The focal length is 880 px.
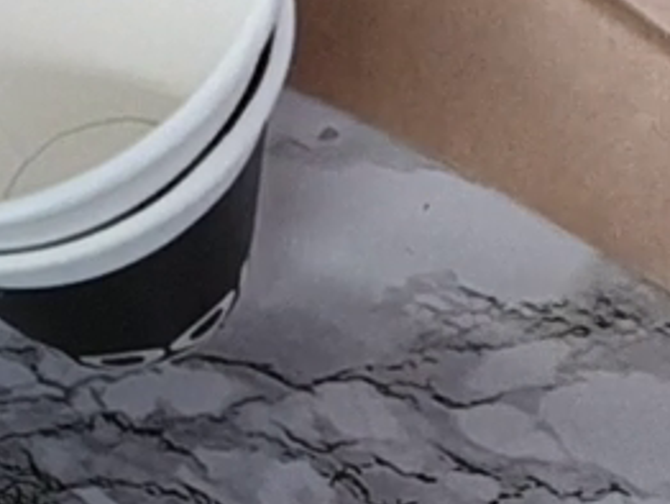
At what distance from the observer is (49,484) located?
0.207 m

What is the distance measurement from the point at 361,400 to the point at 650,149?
0.326 ft

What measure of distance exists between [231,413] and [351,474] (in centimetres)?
3.4

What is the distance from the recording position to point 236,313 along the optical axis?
0.745 ft

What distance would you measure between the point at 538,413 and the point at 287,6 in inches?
5.27

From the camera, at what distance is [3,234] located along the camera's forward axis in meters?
0.102

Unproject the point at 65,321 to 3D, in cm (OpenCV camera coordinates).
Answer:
(-4.9, 1.2, 15.7)

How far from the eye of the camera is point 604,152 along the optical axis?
0.741 feet

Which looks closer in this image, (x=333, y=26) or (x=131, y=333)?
(x=131, y=333)

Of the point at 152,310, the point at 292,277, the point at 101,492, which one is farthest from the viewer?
the point at 292,277

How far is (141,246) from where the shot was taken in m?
0.129

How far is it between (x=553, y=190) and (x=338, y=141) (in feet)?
0.199

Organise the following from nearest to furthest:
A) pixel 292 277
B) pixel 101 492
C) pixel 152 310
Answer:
pixel 152 310
pixel 101 492
pixel 292 277

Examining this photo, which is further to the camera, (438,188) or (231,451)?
(438,188)

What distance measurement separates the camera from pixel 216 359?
0.222 metres

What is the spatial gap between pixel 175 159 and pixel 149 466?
123 mm

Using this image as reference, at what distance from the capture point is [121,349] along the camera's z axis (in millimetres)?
185

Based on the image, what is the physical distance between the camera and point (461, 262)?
23.6 centimetres

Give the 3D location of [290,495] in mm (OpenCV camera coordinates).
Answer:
(-10, 59, 210)

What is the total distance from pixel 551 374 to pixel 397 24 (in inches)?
3.87

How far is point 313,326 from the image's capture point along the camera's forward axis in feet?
0.745

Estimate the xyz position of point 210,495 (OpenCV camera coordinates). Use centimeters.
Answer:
(-3.0, 5.9, 20.9)

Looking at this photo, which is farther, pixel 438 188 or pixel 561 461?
pixel 438 188
